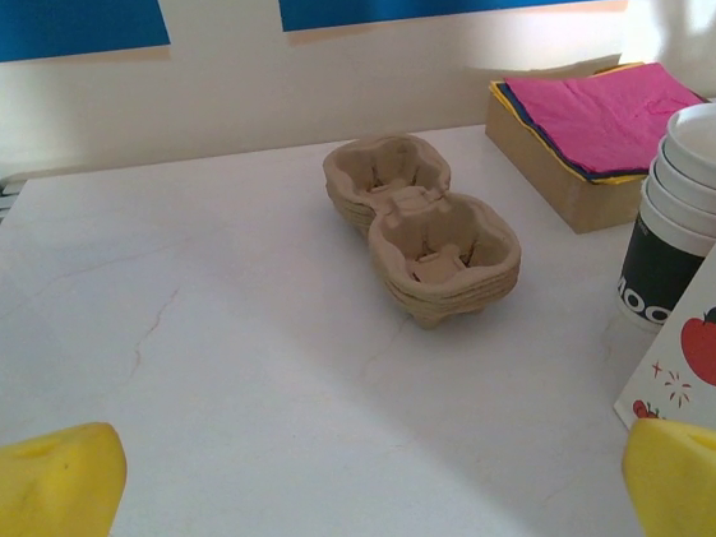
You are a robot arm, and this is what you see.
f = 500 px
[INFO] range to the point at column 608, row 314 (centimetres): 40.9
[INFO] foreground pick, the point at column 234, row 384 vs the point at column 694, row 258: point at column 694, row 258
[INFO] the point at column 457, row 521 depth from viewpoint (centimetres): 30.4
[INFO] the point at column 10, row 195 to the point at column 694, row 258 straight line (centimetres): 70.4
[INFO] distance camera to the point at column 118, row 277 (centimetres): 47.2
